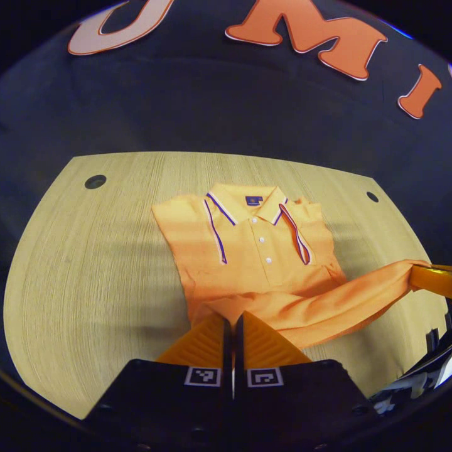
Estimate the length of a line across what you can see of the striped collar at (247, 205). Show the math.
Real size ≈ 13.9 cm
Edge pixels: (215, 203), (279, 207)
Size in the image = sqrt((279 - 215)^2 + (207 - 203)^2) = 64 px
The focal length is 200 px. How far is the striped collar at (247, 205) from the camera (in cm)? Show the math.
Depth = focal length * real size / size in the image = 200 * 13.9 / 64 = 43.4 cm
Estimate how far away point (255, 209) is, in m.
0.418
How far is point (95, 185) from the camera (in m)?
0.427
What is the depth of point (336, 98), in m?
0.342
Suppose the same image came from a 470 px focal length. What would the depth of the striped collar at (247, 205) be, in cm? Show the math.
Depth = focal length * real size / size in the image = 470 * 13.9 / 64 = 102.1 cm
